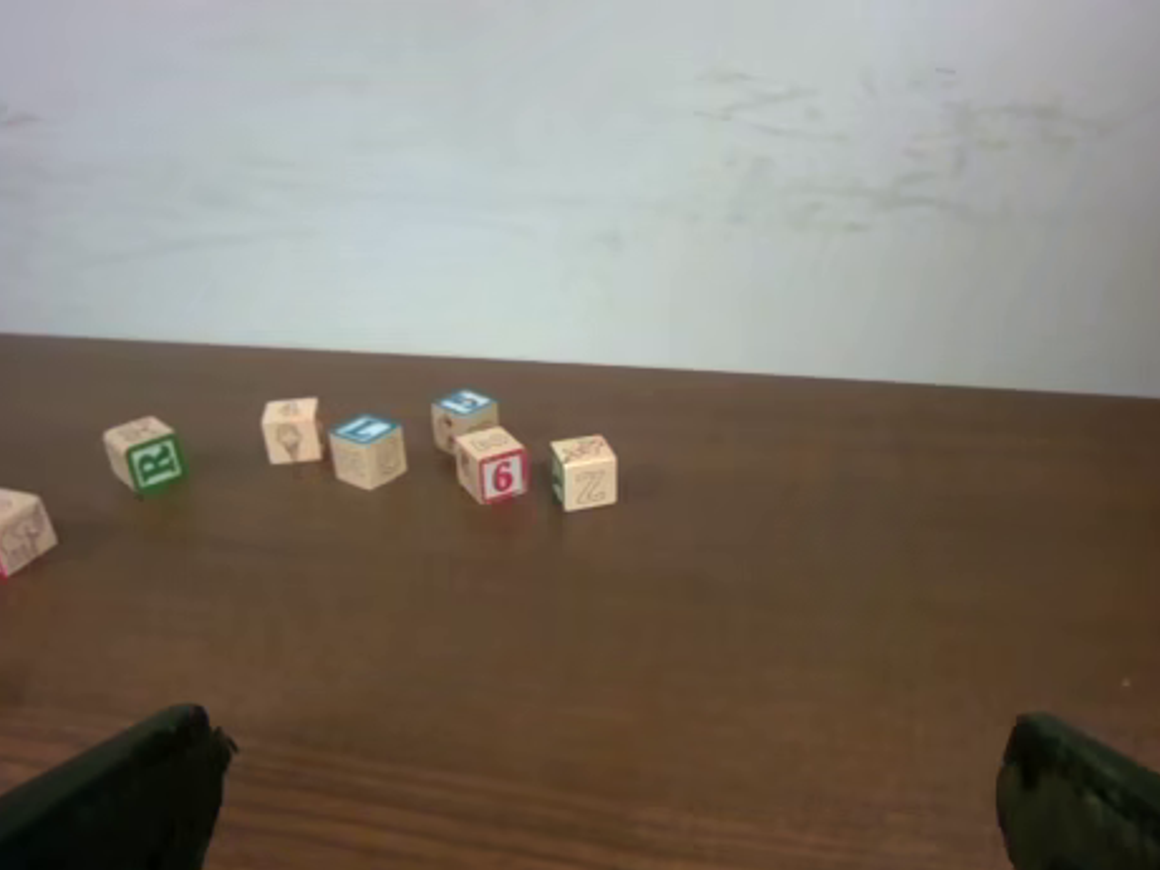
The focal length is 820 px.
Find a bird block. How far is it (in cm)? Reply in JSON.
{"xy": [493, 457], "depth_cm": 45.1}
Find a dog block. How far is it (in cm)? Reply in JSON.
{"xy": [291, 427], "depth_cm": 48.8}
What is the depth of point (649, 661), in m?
0.350
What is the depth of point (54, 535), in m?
0.425
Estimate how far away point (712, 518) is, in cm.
45.1
